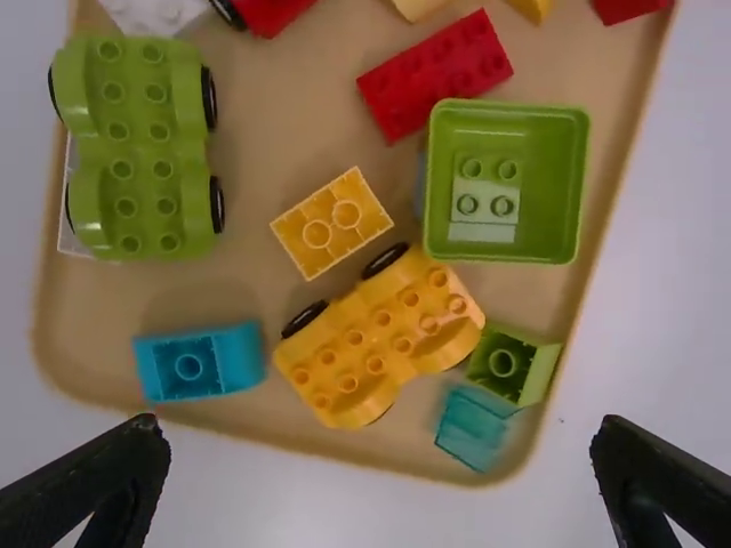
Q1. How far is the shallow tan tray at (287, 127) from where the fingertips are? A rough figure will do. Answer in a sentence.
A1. From the fingertips, the distance to the shallow tan tray at (287, 127) comes to 172 millimeters.

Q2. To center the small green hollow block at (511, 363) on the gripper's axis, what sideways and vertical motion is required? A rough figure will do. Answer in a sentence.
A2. In the gripper's frame, pointing the fingers straight at the small green hollow block at (511, 363) calls for a shift of 69 millimeters right and 67 millimeters down.

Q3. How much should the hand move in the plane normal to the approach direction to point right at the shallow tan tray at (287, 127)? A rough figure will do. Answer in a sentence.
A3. To center the shallow tan tray at (287, 127) on the tool axis, the gripper moves 44 millimeters left and 43 millimeters up.

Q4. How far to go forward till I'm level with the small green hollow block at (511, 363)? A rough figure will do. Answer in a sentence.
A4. Moving straight along its axis, the tool tip reaches the level of the small green hollow block at (511, 363) after 115 millimeters.

